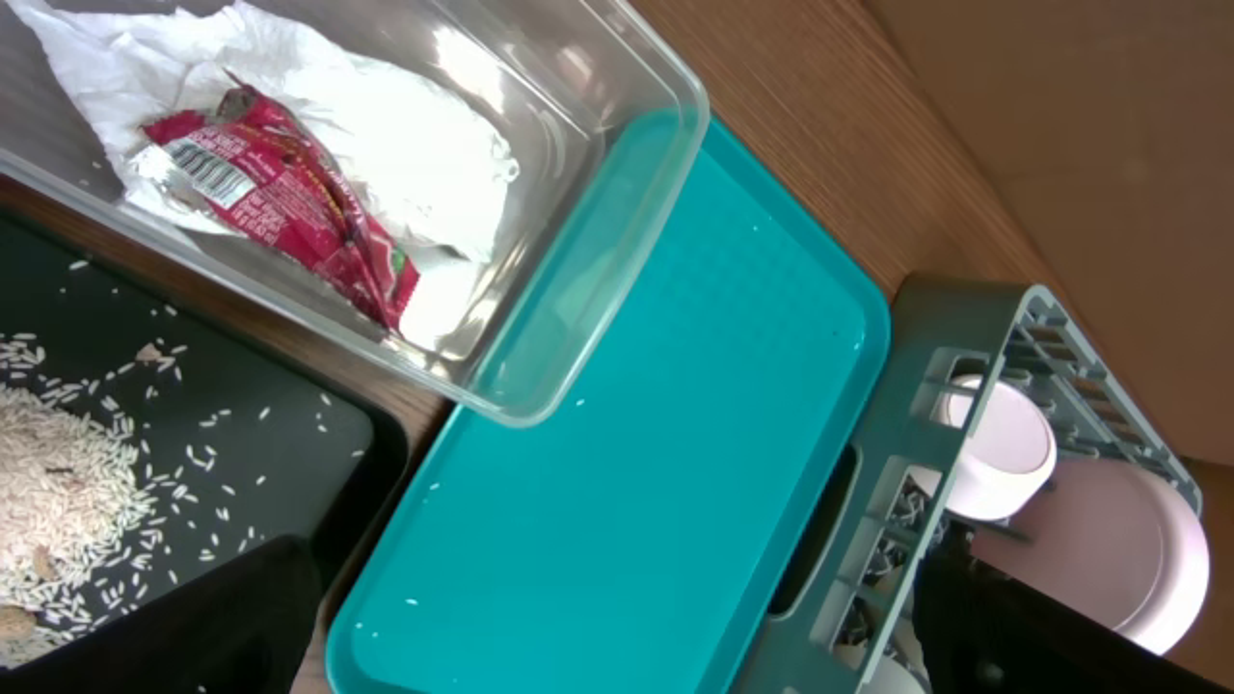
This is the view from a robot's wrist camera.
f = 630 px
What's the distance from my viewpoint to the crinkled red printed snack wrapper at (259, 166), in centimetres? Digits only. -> 25.1
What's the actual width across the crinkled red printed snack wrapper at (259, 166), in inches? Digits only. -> 1.9
